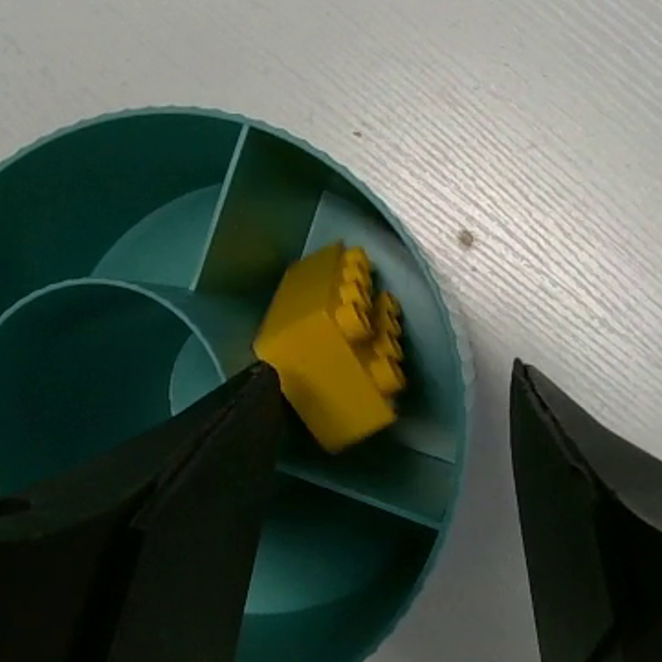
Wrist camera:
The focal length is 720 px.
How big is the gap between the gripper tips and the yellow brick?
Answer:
0.017 metres.
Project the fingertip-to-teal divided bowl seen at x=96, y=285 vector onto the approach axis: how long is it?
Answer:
0.014 metres.
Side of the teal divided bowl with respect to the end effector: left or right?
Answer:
Left.
